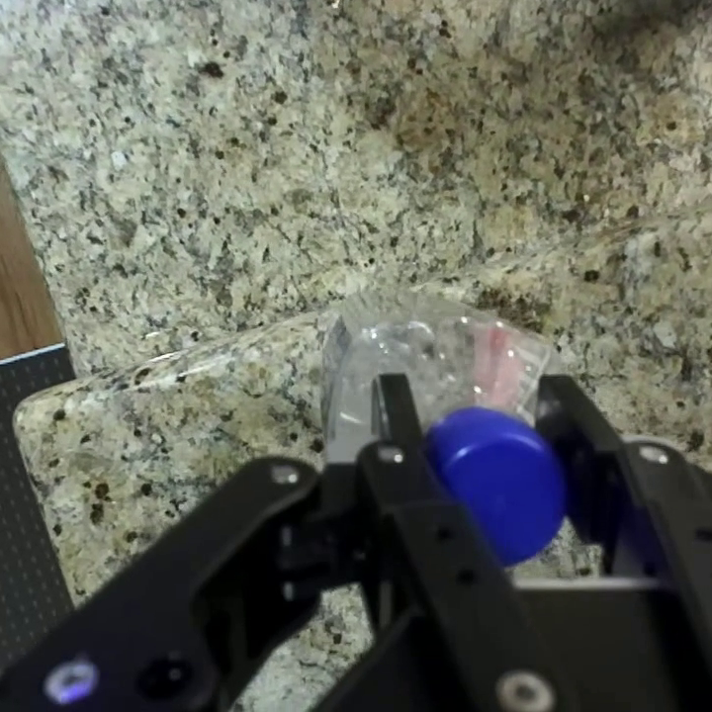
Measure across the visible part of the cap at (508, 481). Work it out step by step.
Real size ~ 3.2 cm
Opposite edges: (454, 411), (552, 538)
Size in pixels = sqrt((552 - 454)**2 + (538 - 411)**2) = 160 px
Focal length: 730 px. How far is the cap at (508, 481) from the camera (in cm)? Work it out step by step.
Depth = focal length * real size / size in pixels = 730 * 3.2 / 160 = 14.6 cm
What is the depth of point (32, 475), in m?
0.336
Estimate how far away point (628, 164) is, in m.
0.460
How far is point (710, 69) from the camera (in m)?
0.457
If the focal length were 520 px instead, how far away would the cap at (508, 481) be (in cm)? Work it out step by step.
Depth = focal length * real size / size in pixels = 520 * 3.2 / 160 = 10.4 cm
